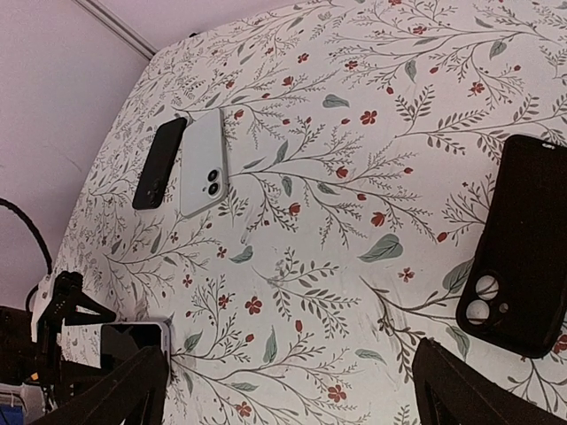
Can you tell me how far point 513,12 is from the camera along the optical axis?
0.705 ft

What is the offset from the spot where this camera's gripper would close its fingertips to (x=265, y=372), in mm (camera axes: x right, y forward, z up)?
(-18, 134, -82)

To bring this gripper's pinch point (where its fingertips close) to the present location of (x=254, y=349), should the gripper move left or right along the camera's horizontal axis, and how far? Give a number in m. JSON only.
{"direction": "left", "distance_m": 0.027}

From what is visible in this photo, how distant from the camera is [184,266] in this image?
31.8 centimetres

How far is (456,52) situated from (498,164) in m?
0.13

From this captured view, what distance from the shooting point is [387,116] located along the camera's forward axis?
0.837ft

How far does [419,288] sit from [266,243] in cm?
13.9

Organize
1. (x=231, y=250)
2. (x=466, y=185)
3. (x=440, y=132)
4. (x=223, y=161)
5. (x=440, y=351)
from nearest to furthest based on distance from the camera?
(x=440, y=351), (x=466, y=185), (x=440, y=132), (x=231, y=250), (x=223, y=161)

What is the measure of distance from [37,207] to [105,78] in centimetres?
36.3

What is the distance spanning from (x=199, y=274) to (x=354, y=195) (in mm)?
175

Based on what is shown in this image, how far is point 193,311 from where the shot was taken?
29.0 cm

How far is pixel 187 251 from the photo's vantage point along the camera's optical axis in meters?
0.32

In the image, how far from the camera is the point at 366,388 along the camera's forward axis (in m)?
0.18

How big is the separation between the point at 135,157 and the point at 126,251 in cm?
17.8

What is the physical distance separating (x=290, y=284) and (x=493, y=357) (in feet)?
0.55

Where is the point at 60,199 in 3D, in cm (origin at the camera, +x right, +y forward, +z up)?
(-54.5, 59.6, 2.8)

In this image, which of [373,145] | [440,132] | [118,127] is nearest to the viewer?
[440,132]

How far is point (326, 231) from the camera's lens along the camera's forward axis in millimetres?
247

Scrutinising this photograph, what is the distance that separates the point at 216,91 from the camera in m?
0.41

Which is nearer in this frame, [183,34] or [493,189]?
[493,189]

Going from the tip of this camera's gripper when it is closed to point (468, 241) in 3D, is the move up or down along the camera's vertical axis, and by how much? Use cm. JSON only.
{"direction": "up", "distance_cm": 3.1}

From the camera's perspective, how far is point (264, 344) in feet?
0.78

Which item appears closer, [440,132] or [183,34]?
[440,132]

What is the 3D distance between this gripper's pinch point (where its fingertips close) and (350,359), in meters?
0.13

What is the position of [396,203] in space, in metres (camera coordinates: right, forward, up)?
(0.087, 0.225, 0.006)

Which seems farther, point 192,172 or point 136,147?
point 136,147

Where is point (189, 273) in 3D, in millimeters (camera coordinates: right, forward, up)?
(-103, 311, -67)
